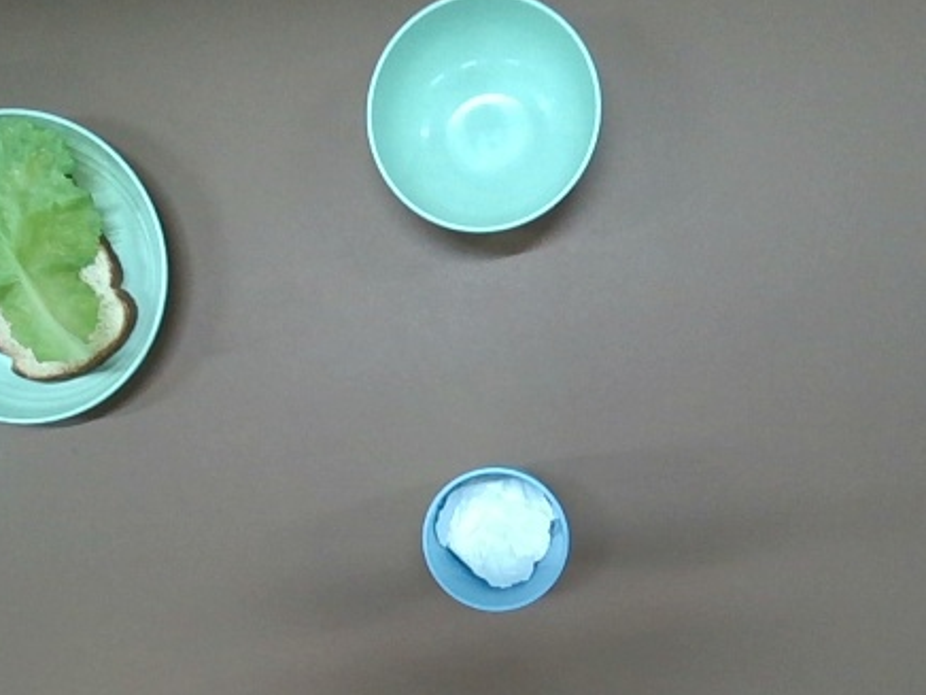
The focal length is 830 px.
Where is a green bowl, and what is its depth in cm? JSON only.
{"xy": [483, 96], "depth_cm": 50.8}
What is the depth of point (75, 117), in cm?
53.6
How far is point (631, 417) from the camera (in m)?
0.53
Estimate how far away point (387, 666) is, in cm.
56.1
